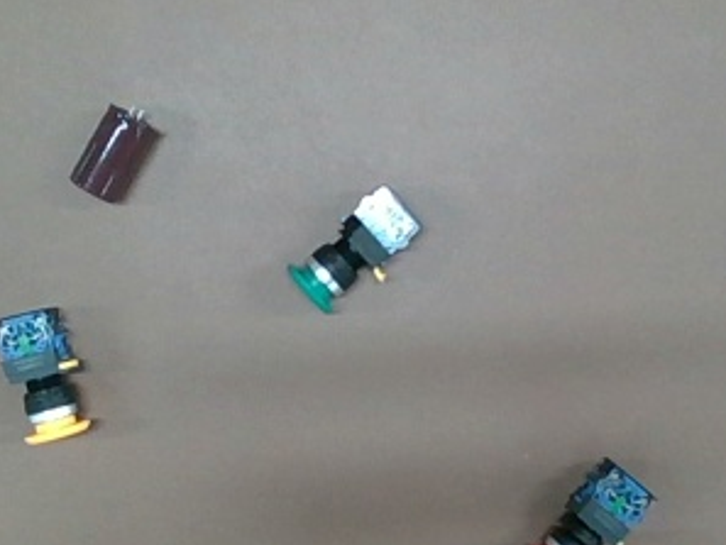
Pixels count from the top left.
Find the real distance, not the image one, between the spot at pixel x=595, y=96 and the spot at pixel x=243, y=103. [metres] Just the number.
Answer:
0.210
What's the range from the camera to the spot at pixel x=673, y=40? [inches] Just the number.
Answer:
22.3
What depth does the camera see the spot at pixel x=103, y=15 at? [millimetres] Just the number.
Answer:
573
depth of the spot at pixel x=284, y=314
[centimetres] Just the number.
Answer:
58.3
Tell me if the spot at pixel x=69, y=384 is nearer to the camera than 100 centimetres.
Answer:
Yes
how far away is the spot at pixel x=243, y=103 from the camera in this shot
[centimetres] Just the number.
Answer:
57.5
